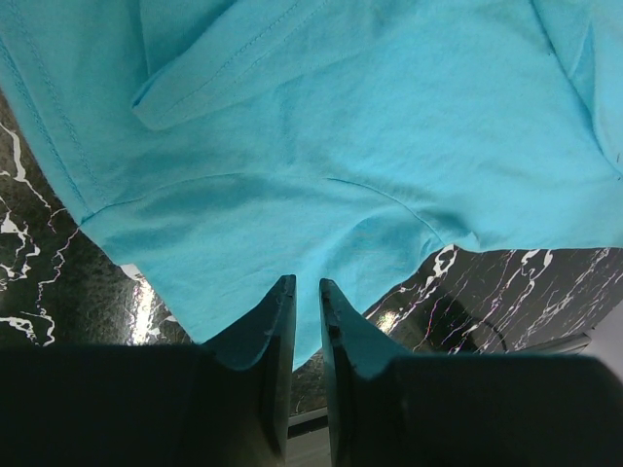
Input: Is the turquoise cloth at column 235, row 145 to your left, gripper-wise?
Output: yes
Input: how far forward along the gripper's pointing direction is the turquoise cloth relative to the finger tips
Output: approx. 5.1cm
